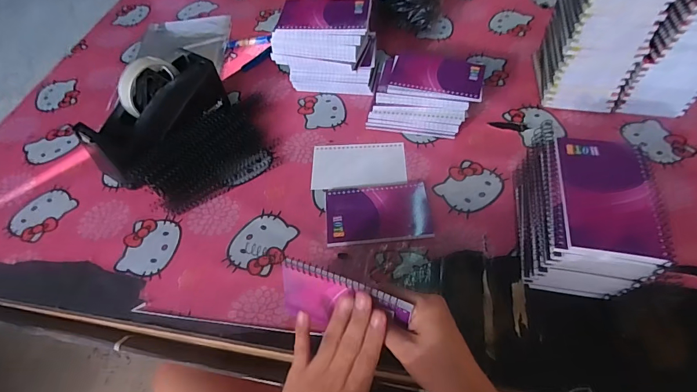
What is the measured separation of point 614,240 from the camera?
336 millimetres

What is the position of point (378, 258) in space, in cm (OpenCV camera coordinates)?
(3.6, 7.5, 45.7)

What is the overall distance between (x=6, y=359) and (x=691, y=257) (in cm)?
187.5

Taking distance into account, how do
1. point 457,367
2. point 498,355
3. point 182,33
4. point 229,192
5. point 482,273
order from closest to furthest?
point 457,367 → point 498,355 → point 482,273 → point 229,192 → point 182,33

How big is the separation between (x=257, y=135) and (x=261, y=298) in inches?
9.98

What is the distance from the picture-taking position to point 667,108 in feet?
1.79

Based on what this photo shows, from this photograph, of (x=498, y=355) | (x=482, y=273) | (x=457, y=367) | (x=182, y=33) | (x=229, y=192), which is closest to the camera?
(x=457, y=367)

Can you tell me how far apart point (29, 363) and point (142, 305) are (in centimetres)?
133.4

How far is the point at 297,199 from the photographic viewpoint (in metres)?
0.52

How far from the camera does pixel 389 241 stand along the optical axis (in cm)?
47.0

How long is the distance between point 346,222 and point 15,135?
571 mm

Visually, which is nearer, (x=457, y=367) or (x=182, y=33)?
(x=457, y=367)

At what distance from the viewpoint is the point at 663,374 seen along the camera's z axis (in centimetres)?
37.9

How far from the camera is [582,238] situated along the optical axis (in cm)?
33.7

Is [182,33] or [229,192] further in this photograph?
[182,33]

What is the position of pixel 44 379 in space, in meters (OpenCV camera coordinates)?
(-1.012, 0.612, 1.283)

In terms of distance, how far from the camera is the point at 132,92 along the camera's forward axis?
52.0 centimetres

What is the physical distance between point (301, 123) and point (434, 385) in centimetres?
41.6

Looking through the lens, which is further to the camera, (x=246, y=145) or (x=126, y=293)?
(x=246, y=145)

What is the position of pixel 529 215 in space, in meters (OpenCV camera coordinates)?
(0.204, 0.022, 0.435)

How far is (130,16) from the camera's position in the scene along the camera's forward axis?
84.4 cm

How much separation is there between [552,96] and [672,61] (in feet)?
0.46

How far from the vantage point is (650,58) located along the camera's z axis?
499mm
